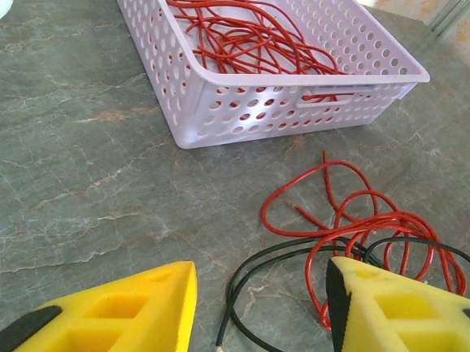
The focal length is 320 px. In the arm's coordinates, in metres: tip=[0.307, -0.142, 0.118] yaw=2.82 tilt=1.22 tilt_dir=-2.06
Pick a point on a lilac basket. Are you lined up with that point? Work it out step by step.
Lilac basket: at (268, 108)
Going straight down, the gripper lands at: (178, 348)
Gap right in the image ≈ 0.031 m
Gap up in the image ≈ 0.151 m
Image right, in the arm's axes = (cos(yaw), sin(yaw)) = (cos(2.82), sin(2.82)) = (-0.949, 0.316)
Image up, in the arm's axes = (-sin(yaw), cos(yaw)) = (-0.316, -0.949)
Move = gap right * image right + gap up * image up = 0.031 * (-0.949, 0.316) + 0.151 * (-0.316, -0.949) = (-0.077, -0.134) m
New position = tip + move = (0.307, -0.142) + (-0.077, -0.134) = (0.230, -0.276) m
Length of the move = sqrt((-0.077)^2 + (-0.134)^2) = 0.155 m
Lined up (within 0.02 m)? 0.155 >= 0.02, so no
